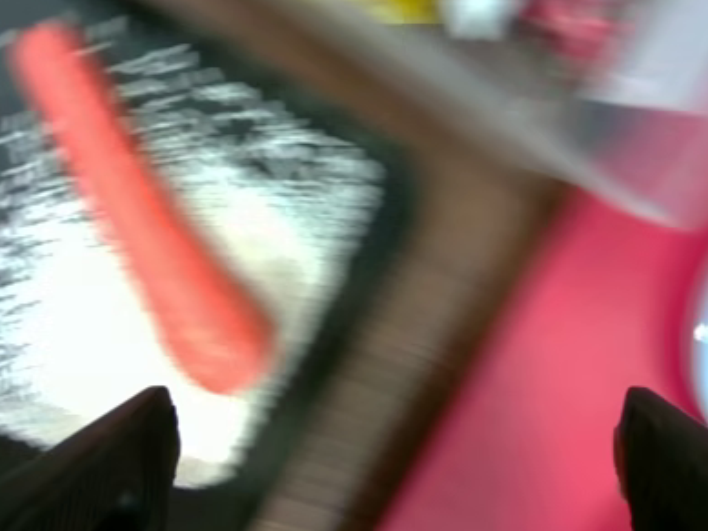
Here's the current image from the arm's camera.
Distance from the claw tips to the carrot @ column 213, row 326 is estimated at 14.1 centimetres.
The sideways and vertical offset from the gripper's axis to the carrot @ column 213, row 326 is 6.9 centimetres to the left and 6.3 centimetres down.
